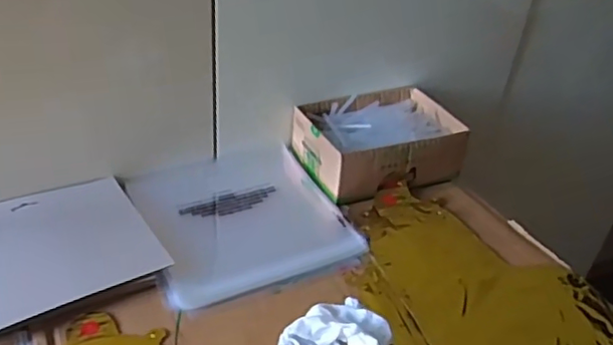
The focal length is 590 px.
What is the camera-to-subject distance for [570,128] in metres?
1.340

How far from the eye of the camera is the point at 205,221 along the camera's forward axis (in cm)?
64.6

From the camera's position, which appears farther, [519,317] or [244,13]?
[244,13]

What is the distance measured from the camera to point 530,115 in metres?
1.355

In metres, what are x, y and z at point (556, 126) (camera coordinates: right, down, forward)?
(0.572, -0.105, 1.353)

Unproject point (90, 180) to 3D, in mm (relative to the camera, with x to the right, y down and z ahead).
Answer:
(-251, 9, 689)

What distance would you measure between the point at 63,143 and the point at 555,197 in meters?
1.126

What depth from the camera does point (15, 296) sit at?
532mm

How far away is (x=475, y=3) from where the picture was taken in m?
0.817

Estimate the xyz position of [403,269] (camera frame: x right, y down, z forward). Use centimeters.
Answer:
(10.2, 10.2, 62.1)

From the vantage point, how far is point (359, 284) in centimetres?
59.9

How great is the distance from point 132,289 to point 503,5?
24.35 inches

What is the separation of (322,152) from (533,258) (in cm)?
26.3

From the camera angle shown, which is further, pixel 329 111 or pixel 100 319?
pixel 329 111

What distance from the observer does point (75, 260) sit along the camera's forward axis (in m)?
0.573

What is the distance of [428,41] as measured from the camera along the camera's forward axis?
33.38 inches

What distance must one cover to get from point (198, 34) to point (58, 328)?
39.2 cm

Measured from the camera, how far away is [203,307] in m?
0.552

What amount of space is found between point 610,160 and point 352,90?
0.762 metres

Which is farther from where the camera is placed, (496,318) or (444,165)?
(444,165)

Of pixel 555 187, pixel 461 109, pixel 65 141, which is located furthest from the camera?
pixel 555 187

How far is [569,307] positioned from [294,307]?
10.86 inches

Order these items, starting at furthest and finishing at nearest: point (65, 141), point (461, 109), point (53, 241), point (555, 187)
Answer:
point (555, 187), point (461, 109), point (65, 141), point (53, 241)
